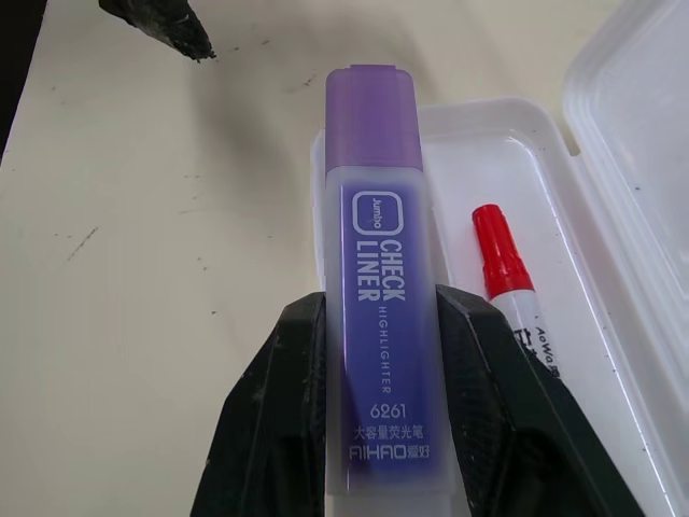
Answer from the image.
Prompt: Can you tell how far pixel 220,162 is from the camera? Tell me briefly.
Response: In camera coordinates, pixel 220,162 has a depth of 7.0 inches.

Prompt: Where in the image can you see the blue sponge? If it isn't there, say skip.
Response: skip

Prompt: Please tell me the depth of pixel 686,408 as seen from the camera. Tell me briefly.
Response: The distance between the lens and pixel 686,408 is 4.5 inches.

